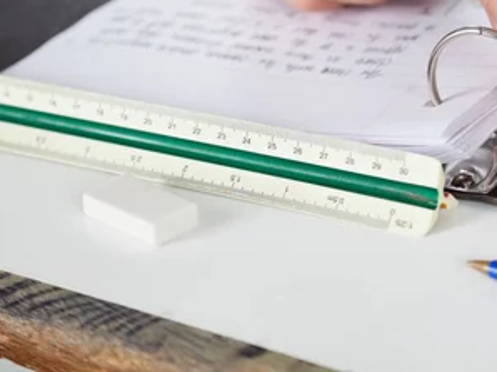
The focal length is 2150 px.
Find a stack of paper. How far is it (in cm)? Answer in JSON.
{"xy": [346, 49], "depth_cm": 90.9}
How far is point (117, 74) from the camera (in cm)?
90.3
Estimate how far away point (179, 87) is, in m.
0.886
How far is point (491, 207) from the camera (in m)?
0.807
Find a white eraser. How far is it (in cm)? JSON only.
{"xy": [140, 209], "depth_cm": 80.2}
